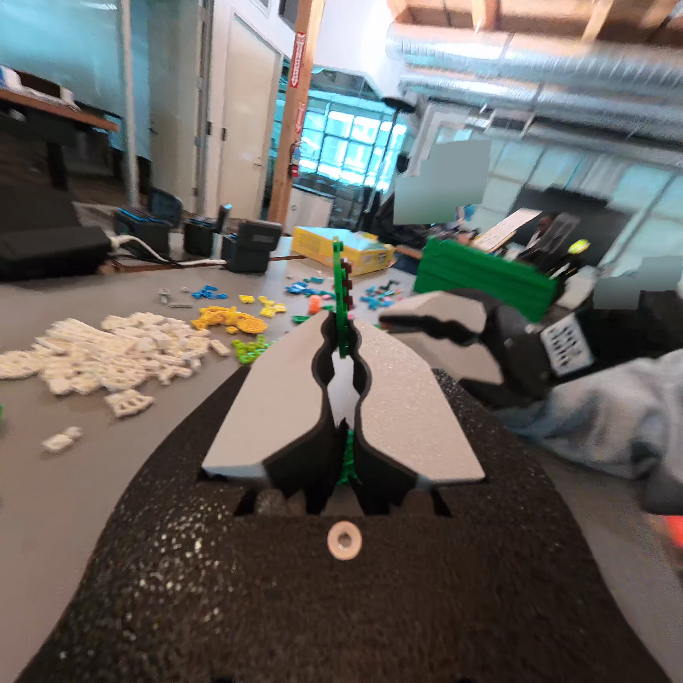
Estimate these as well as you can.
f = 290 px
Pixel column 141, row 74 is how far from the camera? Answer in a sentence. It's roughly 367.3 centimeters from the lens.
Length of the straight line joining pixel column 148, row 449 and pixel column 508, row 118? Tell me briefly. 688.6 centimeters
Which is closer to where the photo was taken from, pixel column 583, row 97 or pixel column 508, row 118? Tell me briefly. Looks like pixel column 583, row 97.
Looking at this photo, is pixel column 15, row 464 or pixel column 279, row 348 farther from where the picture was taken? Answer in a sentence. I think pixel column 15, row 464.
